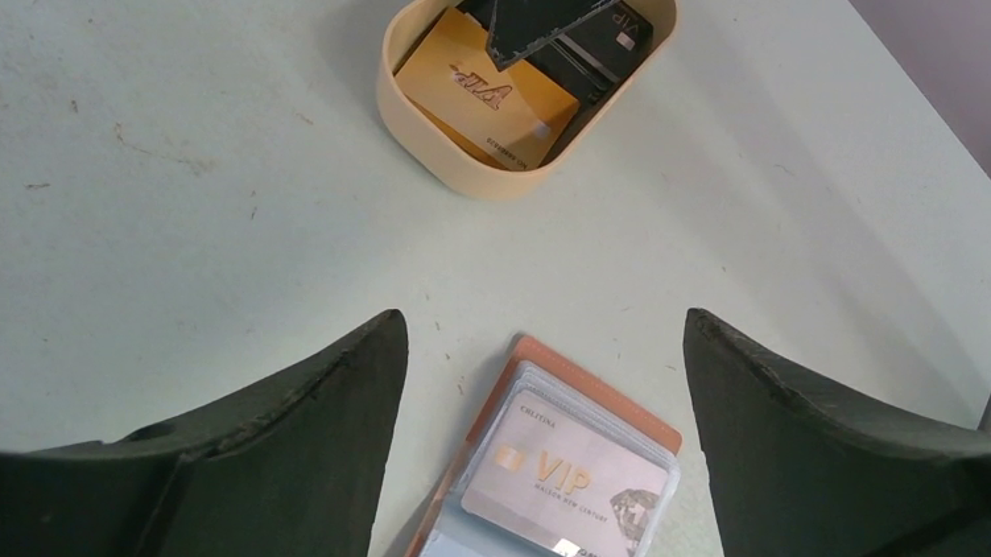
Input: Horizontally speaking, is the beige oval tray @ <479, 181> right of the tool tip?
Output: No.
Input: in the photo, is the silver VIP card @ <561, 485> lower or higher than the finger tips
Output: Lower.
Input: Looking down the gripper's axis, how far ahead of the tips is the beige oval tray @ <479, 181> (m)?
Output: Roughly 0.117 m.
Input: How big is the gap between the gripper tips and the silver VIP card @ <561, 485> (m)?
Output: roughly 0.137 m
